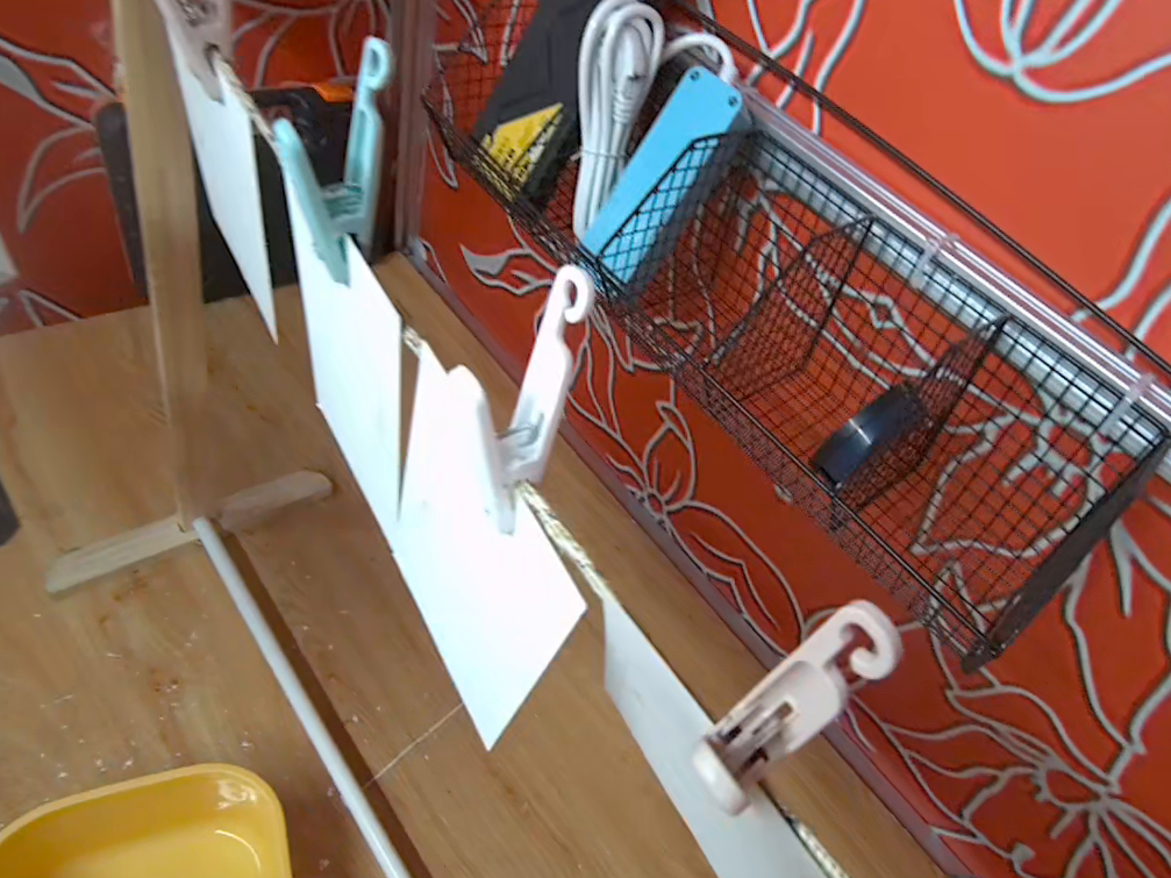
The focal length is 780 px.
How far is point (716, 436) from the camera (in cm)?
75.4
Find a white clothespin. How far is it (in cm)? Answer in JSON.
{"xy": [525, 447], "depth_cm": 22.1}
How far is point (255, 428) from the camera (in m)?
0.770
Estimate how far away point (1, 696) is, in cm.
55.3
